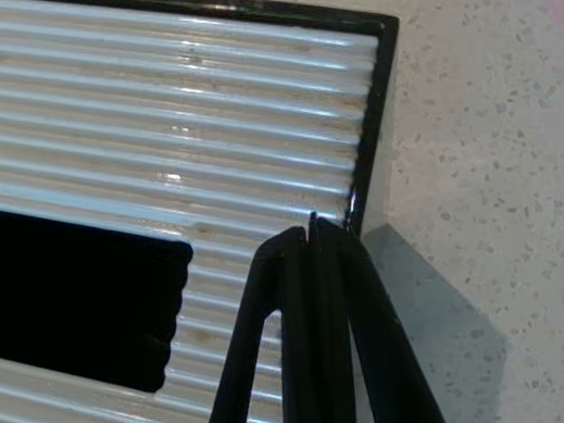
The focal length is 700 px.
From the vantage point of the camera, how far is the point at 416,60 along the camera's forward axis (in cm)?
30.4

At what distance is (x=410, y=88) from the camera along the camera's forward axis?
301 mm

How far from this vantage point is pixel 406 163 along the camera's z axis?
29.4 cm

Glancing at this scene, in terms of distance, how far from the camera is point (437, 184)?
0.289 m

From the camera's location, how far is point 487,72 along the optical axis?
29.8 centimetres

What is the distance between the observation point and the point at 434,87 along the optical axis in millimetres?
300

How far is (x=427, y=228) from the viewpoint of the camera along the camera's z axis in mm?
286

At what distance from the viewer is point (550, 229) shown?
0.913 feet

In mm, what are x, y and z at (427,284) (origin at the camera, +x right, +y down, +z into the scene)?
(58, 29, 281)

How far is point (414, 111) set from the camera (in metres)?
0.298
